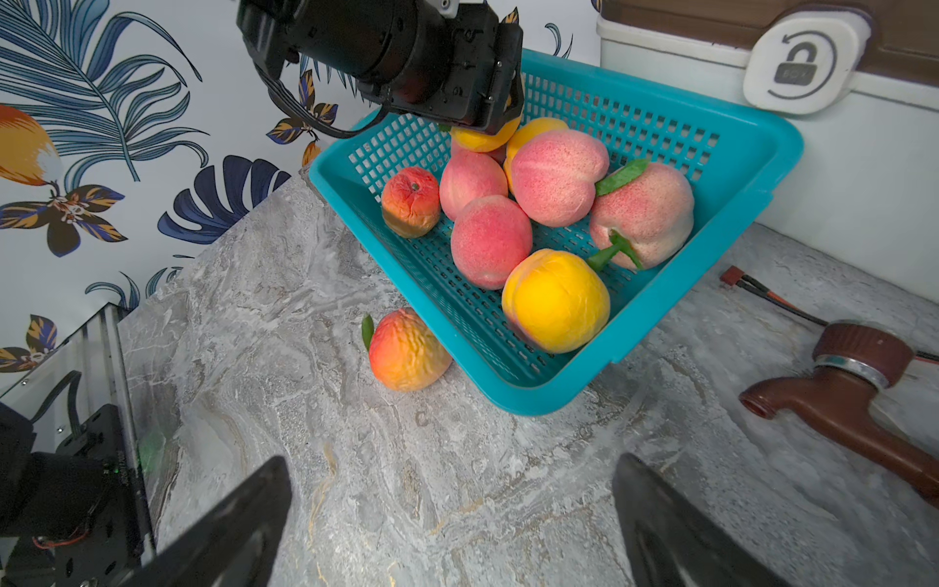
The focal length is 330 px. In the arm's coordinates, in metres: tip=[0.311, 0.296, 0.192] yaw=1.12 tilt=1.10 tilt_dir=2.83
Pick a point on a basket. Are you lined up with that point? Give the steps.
Basket: at (762, 132)
Going straight down, the gripper lands at: (518, 513)
Gap right in the picture ≈ 0.193 m
Gap up in the picture ≈ 0.197 m
Picture right, in the arm's axes = (cos(yaw), sin(yaw)) = (cos(1.12), sin(1.12)) = (0.436, 0.900)
Picture up, in the arm's axes = (-sin(yaw), cos(yaw)) = (-0.900, 0.436)
Move = gap right · picture right + gap up · picture up = 0.193 · (0.436, 0.900) + 0.197 · (-0.900, 0.436) = (-0.093, 0.260) m
Target = tip + move = (0.311, 0.296) + (-0.093, 0.260) = (0.218, 0.556) m
Distance to move = √((-0.093)² + 0.260²) = 0.276 m
Lined up (within 0.02 m)? 0.276 ≥ 0.02, so no
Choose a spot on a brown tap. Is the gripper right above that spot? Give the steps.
Brown tap: at (838, 391)
Going straight down, the gripper lands at: (518, 513)
Gap right in the picture ≈ 0.205 m
Gap up in the picture ≈ 0.058 m
Picture right, in the arm's axes = (cos(yaw), sin(yaw)) = (cos(1.12), sin(1.12)) = (0.436, 0.900)
Picture up, in the arm's axes = (-sin(yaw), cos(yaw)) = (-0.900, 0.436)
Move = gap right · picture right + gap up · picture up = 0.205 · (0.436, 0.900) + 0.058 · (-0.900, 0.436) = (0.037, 0.210) m
Target = tip + move = (0.311, 0.296) + (0.037, 0.210) = (0.348, 0.506) m
Distance to move = √(0.037² + 0.210²) = 0.213 m
Lined up (within 0.02 m)? 0.213 ≥ 0.02, so no
